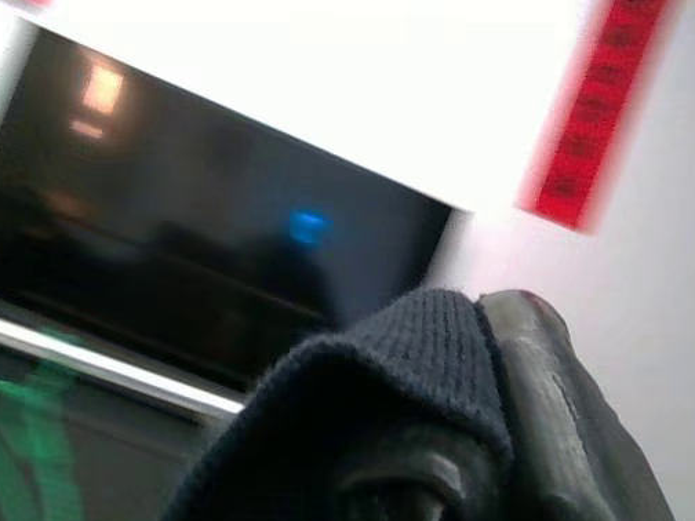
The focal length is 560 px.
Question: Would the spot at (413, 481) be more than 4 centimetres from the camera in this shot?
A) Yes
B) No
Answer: A) Yes

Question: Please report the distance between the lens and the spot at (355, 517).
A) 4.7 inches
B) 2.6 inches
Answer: B) 2.6 inches

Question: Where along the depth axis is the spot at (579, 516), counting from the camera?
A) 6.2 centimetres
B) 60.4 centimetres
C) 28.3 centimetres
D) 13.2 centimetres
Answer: A) 6.2 centimetres

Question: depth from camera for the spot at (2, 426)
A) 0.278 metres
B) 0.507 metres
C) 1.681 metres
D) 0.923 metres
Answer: D) 0.923 metres

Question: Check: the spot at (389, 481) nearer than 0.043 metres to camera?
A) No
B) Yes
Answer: A) No

